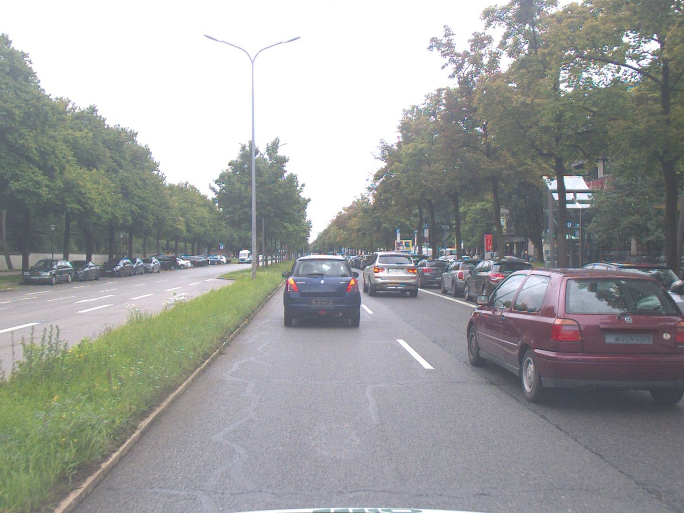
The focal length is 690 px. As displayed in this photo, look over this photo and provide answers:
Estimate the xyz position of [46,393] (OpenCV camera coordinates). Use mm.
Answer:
(-2510, 1108, 5834)

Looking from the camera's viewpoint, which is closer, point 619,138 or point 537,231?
point 619,138

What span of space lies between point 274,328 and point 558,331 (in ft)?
26.8

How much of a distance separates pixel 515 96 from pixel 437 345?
12.8 metres

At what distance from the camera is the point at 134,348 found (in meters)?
8.08

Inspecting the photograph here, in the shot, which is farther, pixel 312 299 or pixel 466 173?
pixel 466 173

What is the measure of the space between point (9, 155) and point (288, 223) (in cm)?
3075

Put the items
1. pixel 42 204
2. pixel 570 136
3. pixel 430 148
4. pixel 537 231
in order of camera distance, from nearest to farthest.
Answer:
pixel 570 136
pixel 430 148
pixel 42 204
pixel 537 231

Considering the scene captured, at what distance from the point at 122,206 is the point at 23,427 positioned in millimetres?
53949

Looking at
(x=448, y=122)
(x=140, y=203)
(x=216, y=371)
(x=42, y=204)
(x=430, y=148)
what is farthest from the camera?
(x=140, y=203)

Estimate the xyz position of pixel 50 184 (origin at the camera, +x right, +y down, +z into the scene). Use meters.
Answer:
(-16.39, -3.84, 38.50)

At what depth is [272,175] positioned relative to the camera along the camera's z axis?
51.2m

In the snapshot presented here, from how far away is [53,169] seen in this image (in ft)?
134

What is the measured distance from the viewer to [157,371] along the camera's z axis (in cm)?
703

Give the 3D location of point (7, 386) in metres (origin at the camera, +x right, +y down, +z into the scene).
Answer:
(-3.16, 1.17, 6.47)

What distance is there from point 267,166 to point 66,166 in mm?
22867

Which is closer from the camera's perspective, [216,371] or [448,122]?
[216,371]

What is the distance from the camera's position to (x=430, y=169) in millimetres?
32310

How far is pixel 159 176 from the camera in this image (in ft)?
258

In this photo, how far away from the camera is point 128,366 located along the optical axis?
691cm

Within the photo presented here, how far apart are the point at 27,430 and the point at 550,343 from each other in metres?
4.87

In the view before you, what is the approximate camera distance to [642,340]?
252 inches

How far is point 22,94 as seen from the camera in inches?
1503
